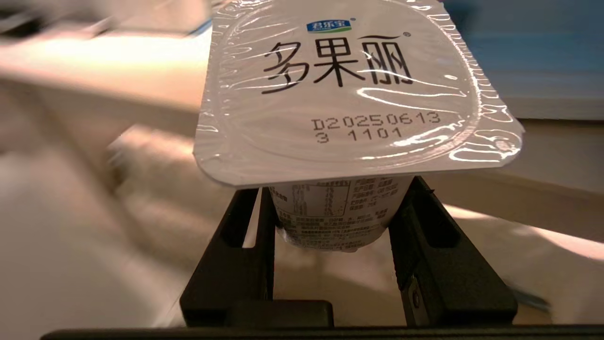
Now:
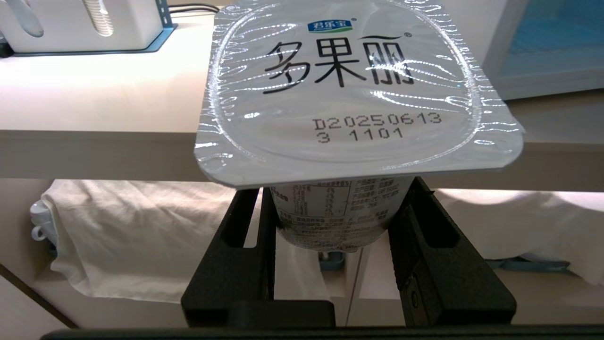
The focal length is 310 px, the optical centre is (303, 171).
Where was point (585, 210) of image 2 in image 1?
[557, 247]
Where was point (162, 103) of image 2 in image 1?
[170, 80]
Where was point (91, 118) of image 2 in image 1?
[123, 85]
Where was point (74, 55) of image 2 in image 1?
[142, 34]
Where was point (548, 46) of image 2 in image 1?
[511, 67]
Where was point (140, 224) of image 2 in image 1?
[174, 168]
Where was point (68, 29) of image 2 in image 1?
[139, 15]
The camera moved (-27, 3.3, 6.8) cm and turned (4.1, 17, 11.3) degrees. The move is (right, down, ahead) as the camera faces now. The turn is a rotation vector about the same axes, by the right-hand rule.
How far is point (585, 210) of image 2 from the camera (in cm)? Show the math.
Match in image 1: (557, 247)
Lens distortion: small
Corrected for the turn = (557, 247) rotated by (-4.1, -17, -11.3) degrees = (443, 220)
Disparity in x = 443 - 585 = -142 px
Pixels from centre = 443 - 303 = 140 px
Depth = (focal length * move right - pixels from centre * move ahead) / disparity = (310 * (-27) - 140 * 6.8) / (-142) = (-8370 - 952) / (-142) = -9322 / (-142) = 65.6 cm
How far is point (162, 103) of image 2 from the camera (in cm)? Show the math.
Match in image 1: (170, 80)
Lens distortion: small
Corrected for the turn = (170, 80) rotated by (-4.1, -17, -11.3) degrees = (28, 130)
Disparity in x = 28 - 162 = -134 px
Pixels from centre = 28 - 303 = -275 px
Depth = (focal length * move right - pixels from centre * move ahead) / disparity = (310 * (-27) - (-275) * 6.8) / (-134) = (-8370 - (-1870)) / (-134) = -6500 / (-134) = 48.5 cm
